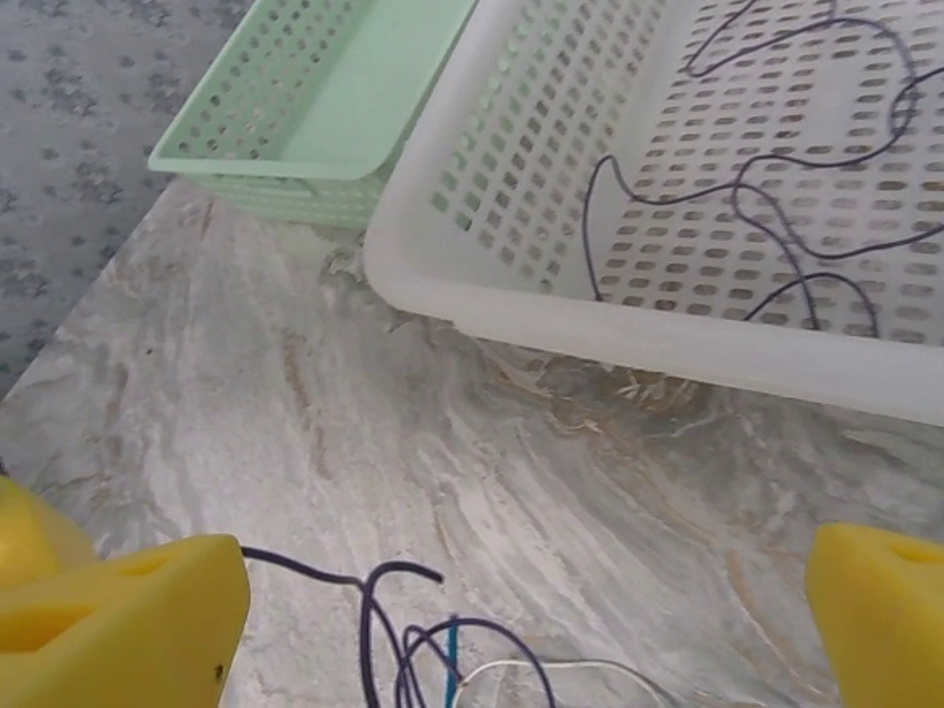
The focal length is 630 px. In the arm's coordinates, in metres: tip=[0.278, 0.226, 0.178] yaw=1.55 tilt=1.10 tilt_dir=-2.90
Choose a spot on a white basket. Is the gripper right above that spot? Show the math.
White basket: pixel (561, 76)
Spot straight below the gripper: (748, 657)
Offset right in the picture ≈ -0.022 m
Offset up in the picture ≈ 0.248 m
Picture right, in the arm's axes = (cos(yaw), sin(yaw)) = (cos(1.55), sin(1.55)) = (0.021, 1.000)
Picture up, in the arm's axes = (-sin(yaw), cos(yaw)) = (-1.000, 0.021)
Move = offset right * picture right + offset up * picture up = -0.022 * (0.021, 1.000) + 0.248 * (-1.000, 0.021) = (-0.248, -0.017) m
Goal = tip + move = (0.278, 0.226) + (-0.248, -0.017) = (0.030, 0.209) m
Length of the move = sqrt((-0.248)^2 + (-0.017)^2) = 0.249 m
Lined up (within 0.02 m)? 0.249 >= 0.02, so no
